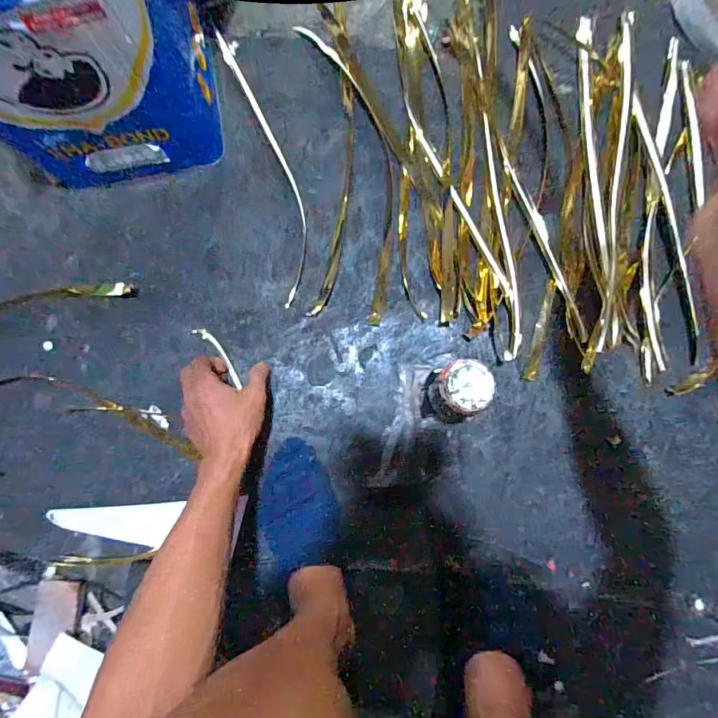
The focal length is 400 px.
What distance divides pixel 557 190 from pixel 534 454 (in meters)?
0.35

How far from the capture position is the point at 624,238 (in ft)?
1.73

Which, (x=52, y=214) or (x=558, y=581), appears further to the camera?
(x=52, y=214)

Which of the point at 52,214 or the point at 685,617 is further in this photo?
the point at 52,214

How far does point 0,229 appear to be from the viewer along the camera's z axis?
572 mm

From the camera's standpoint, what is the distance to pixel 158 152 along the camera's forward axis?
507 millimetres

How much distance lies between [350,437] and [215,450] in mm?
176

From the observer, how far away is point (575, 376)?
52.1 cm

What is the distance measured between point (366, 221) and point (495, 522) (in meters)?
0.43

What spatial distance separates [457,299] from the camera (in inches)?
21.07

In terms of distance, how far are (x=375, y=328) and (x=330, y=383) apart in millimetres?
94

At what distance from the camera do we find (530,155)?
1.788 ft

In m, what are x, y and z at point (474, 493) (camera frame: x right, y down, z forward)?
(0.149, 0.175, 0.525)

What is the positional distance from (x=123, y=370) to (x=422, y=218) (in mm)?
445

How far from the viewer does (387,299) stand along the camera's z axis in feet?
1.77

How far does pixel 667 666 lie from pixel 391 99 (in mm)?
784

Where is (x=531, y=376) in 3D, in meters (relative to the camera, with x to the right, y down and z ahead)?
(0.226, 0.023, 0.529)

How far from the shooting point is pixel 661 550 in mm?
498

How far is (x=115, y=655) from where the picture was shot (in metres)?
0.29

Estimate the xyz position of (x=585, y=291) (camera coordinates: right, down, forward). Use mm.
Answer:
(290, -87, 518)
